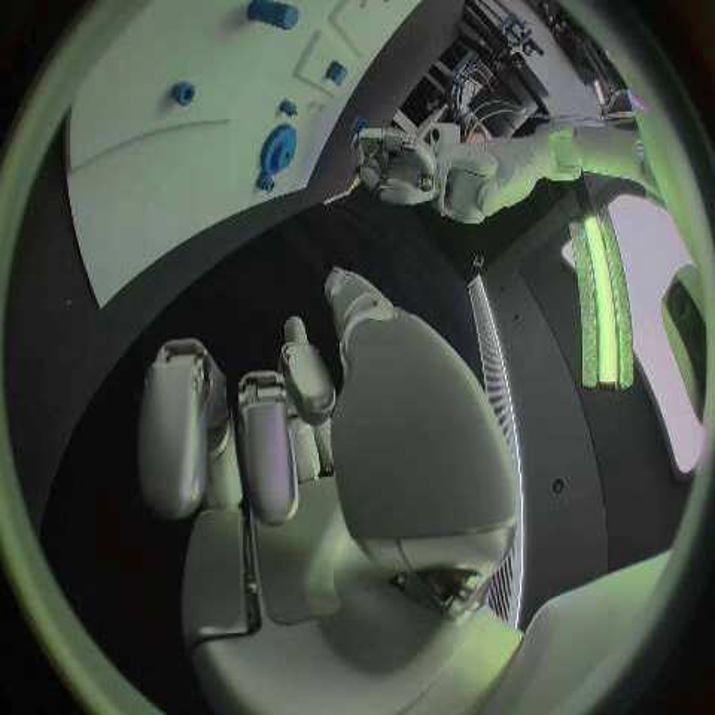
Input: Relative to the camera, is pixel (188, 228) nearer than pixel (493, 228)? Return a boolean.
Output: true
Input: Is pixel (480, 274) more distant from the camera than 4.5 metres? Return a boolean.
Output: false
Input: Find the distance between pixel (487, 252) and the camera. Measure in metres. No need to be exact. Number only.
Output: 2.4
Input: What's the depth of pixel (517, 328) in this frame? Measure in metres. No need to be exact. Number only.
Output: 1.7
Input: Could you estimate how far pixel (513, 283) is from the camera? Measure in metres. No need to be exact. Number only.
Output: 2.0
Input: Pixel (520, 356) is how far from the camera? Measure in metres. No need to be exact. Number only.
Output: 1.5
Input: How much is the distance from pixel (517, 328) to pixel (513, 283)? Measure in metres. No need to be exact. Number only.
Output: 0.7
